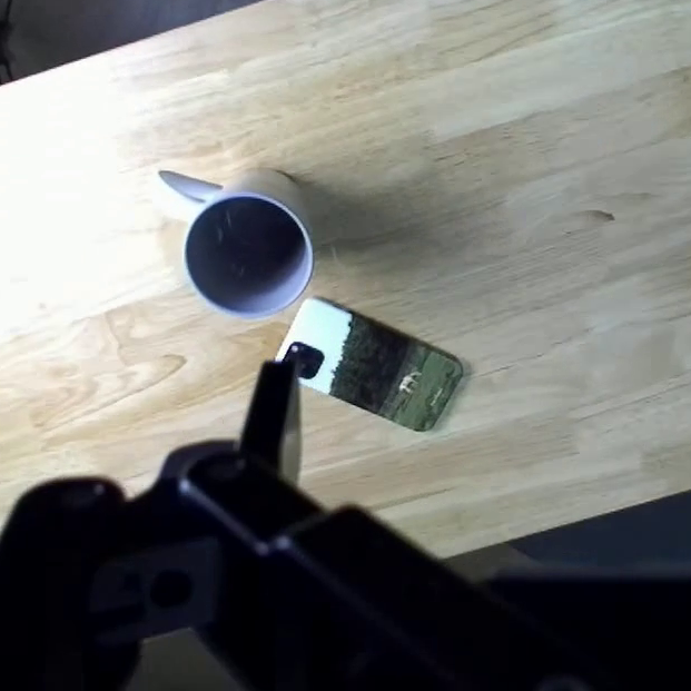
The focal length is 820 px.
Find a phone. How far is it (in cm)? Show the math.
Pixel: (375, 366)
Edge pixels: (288, 330), (449, 400)
Apparent span = sqrt((449 - 288)^2 + (400 - 330)^2) = 176 px
Real span: about 15.0 cm
Depth = focal length * real span / apparent span = 820 * 15.0 / 176 = 69.9 cm
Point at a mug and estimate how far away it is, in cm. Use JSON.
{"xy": [249, 256], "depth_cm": 64.0}
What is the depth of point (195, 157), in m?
0.629
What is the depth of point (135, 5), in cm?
126.4
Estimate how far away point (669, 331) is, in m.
0.697
